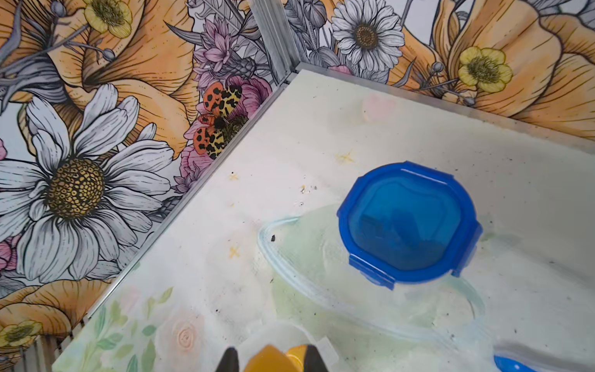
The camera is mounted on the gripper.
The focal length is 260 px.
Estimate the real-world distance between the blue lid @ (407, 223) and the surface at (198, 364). 315 millimetres
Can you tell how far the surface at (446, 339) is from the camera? 266 millimetres
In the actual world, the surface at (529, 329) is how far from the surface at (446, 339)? 69 millimetres
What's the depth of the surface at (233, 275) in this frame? 366 millimetres
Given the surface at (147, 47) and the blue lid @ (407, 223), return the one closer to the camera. The blue lid @ (407, 223)
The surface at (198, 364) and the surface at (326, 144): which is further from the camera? The surface at (326, 144)
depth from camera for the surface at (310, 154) 431 millimetres
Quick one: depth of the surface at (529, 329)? 255 millimetres
